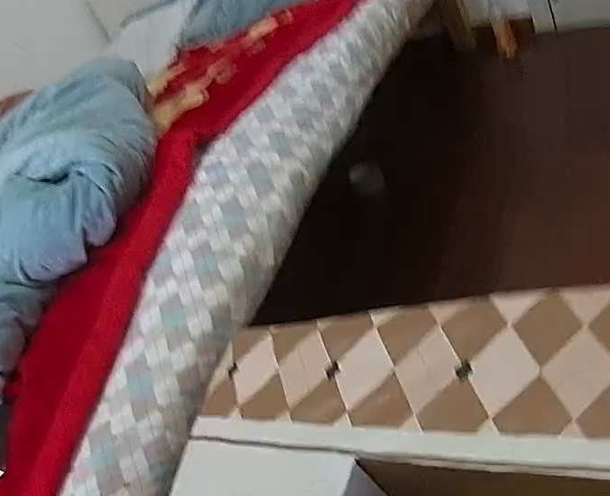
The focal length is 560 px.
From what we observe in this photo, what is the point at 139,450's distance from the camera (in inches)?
21.39

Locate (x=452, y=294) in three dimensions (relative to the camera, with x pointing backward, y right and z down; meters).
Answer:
(-1.093, 0.294, 0.092)

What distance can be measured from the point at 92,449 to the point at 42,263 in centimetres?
34.8

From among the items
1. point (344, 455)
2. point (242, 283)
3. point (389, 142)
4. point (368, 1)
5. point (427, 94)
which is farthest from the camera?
point (427, 94)

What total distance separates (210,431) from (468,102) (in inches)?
56.97

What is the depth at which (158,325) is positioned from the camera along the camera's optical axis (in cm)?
65.0

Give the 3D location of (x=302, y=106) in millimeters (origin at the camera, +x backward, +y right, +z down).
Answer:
(-957, -13, -245)

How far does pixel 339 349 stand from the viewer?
48.5 cm

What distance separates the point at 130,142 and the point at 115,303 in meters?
0.383

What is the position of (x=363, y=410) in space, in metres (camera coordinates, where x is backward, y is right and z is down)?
(-0.424, 0.045, 0.126)

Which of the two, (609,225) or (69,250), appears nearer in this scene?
(69,250)

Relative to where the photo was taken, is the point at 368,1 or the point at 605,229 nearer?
the point at 605,229

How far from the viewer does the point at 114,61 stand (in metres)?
1.401

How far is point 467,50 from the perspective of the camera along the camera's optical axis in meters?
1.996

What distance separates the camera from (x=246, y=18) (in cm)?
174.1

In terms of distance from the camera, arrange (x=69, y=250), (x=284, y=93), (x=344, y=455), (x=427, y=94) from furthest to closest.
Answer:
(x=427, y=94) > (x=284, y=93) > (x=69, y=250) > (x=344, y=455)

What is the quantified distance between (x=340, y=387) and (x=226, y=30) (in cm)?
161.8

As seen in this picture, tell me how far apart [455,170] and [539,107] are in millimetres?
346

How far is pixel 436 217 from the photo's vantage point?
1.304m

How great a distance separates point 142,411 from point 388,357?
285mm

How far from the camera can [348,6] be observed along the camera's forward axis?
1.276 metres

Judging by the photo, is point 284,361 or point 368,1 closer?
point 284,361

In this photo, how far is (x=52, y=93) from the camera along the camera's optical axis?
1.174 metres
